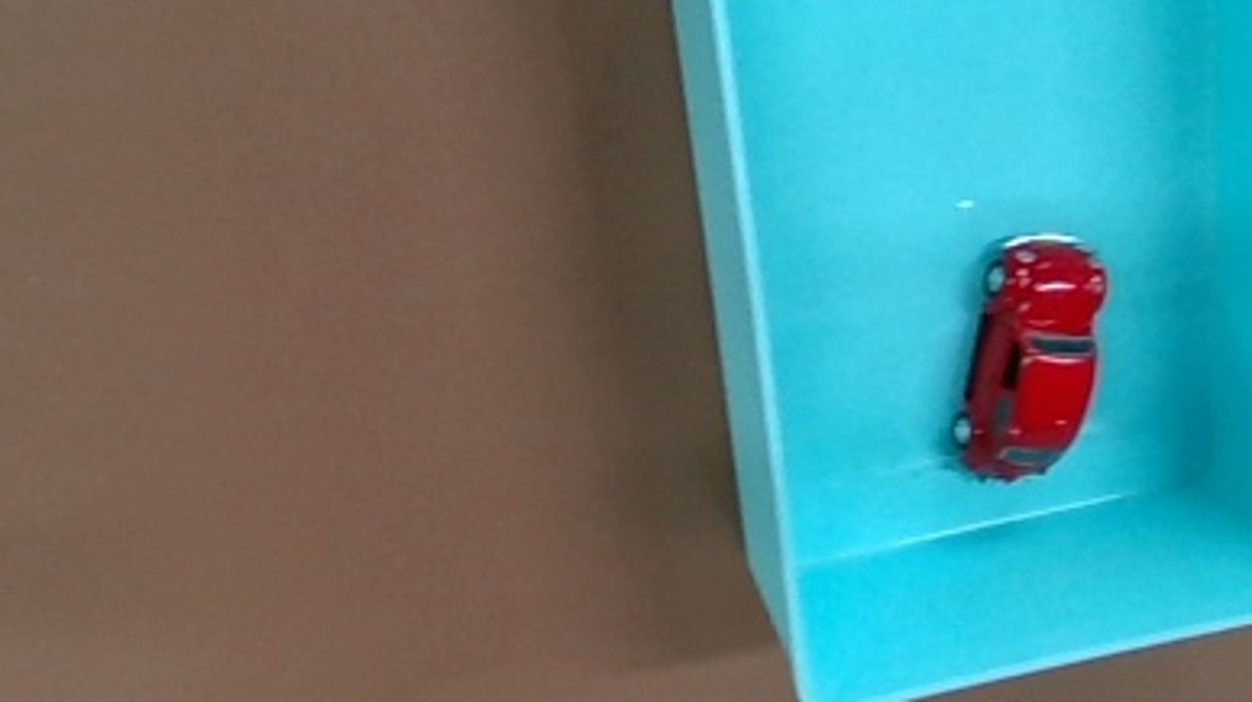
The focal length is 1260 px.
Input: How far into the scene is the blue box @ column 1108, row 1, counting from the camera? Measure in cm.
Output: About 50.8 centimetres
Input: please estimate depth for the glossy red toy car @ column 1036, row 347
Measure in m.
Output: About 0.515 metres
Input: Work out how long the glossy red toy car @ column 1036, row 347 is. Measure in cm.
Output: About 10.7 centimetres
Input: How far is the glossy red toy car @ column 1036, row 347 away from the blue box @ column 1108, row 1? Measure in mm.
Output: About 144 millimetres
